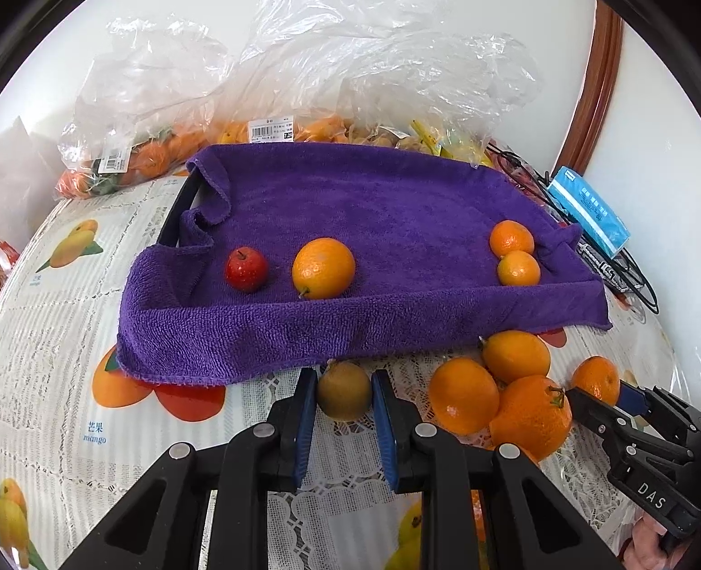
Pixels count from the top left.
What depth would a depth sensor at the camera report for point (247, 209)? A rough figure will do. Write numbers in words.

twenty centimetres

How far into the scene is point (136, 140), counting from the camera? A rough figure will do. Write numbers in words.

nineteen centimetres

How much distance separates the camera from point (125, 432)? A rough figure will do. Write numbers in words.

eight centimetres

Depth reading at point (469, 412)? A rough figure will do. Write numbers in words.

ten centimetres

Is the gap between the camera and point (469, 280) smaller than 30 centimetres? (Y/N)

Y

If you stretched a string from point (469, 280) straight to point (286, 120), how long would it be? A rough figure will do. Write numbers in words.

twenty-six centimetres

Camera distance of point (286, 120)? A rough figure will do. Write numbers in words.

twenty-eight centimetres

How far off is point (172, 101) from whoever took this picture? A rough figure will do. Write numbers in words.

sixteen centimetres

